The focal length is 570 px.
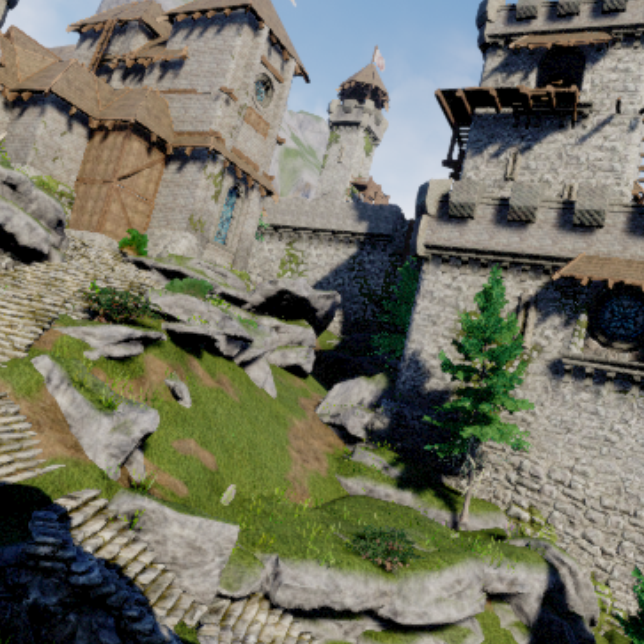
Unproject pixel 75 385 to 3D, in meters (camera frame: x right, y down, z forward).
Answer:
(-6.35, 1.63, 15.27)

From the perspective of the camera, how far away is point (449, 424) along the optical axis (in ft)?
77.2

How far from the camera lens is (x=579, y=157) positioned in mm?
31765

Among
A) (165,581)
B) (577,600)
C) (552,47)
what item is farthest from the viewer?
(552,47)

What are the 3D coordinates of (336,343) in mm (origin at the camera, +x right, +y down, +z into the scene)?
(1161, 1533, 42940)

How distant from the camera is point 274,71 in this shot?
121 ft

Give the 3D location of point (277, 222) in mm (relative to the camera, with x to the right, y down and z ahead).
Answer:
(-3784, -8811, 50091)

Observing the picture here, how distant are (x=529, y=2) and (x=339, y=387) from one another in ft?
87.1

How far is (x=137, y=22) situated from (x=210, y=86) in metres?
9.14

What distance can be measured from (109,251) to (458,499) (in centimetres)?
2084

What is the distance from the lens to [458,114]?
36.7 m

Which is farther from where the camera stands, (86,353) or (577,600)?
(577,600)

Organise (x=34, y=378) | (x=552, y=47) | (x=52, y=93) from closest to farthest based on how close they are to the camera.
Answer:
(x=34, y=378) → (x=52, y=93) → (x=552, y=47)

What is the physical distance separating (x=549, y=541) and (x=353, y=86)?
7204 centimetres

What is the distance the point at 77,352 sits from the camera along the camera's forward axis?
17.6 meters

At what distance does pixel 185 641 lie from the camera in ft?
39.1

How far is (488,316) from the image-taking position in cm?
2254

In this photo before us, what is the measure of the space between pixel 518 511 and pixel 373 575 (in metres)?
10.2

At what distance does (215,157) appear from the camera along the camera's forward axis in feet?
110

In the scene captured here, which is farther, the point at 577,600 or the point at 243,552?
the point at 577,600

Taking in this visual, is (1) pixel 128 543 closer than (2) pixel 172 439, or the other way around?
(1) pixel 128 543

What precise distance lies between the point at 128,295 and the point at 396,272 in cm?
2780

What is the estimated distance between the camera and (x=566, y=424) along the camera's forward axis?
24326 millimetres
